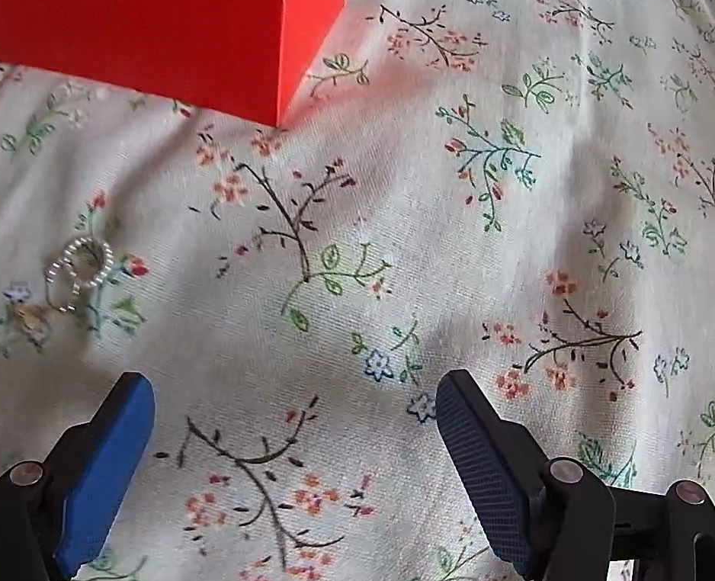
* **which farther the point at (x=663, y=1) vs the point at (x=463, y=29):** The point at (x=663, y=1).
* **range to the point at (x=367, y=388):** 13 centimeters.
* **deeper of the point at (x=175, y=416) and the point at (x=404, y=245):** The point at (x=404, y=245).
* **the point at (x=312, y=80) depth estimate:** 18 centimeters.
